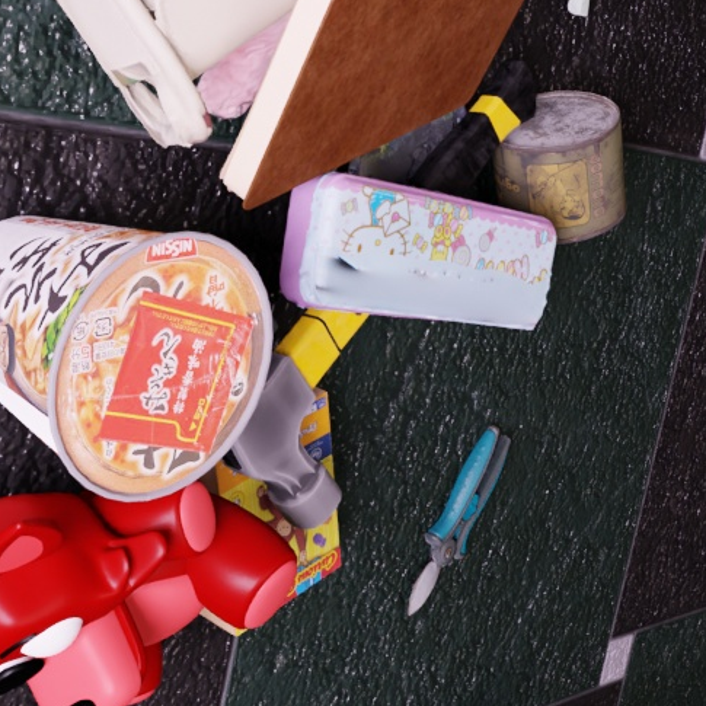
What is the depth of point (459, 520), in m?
0.984
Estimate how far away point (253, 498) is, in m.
0.786
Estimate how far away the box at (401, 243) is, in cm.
77.6
